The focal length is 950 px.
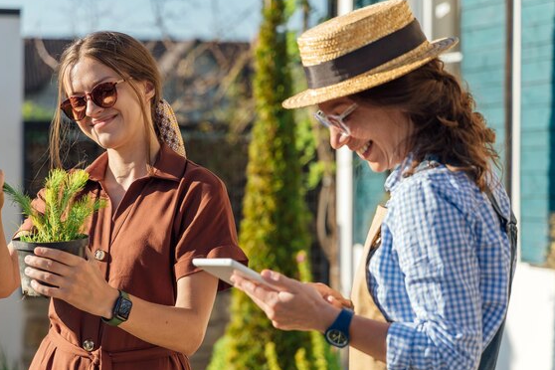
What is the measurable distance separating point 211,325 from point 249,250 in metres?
2.89

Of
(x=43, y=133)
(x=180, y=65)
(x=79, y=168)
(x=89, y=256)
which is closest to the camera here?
(x=89, y=256)

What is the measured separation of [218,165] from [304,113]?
1.02 meters

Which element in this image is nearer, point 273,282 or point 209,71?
point 273,282

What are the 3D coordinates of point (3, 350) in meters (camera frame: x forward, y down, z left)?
(8.08, 1.42, 2.34)

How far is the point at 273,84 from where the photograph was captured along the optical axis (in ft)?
22.1

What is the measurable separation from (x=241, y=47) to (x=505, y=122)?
6.78 meters

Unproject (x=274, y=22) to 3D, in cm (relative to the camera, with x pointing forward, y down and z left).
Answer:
(672, -115, 2)

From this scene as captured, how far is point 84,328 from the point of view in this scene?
2218 millimetres

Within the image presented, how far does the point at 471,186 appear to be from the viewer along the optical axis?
1.71 meters

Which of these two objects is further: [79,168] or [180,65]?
[180,65]

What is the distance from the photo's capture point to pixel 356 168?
703 centimetres

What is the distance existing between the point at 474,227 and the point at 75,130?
1.41 meters

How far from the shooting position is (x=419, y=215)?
165 centimetres

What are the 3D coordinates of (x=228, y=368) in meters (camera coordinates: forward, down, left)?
(6.49, 1.26, 0.34)

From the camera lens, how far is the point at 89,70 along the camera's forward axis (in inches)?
88.8

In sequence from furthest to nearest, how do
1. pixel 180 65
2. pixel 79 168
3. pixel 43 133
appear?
pixel 180 65, pixel 43 133, pixel 79 168

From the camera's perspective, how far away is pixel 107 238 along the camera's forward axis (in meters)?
2.27

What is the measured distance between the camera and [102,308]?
1.97 m

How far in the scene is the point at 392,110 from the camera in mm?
1820

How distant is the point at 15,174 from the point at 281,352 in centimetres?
324

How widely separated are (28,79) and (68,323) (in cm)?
1956

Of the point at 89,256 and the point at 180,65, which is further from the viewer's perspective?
the point at 180,65
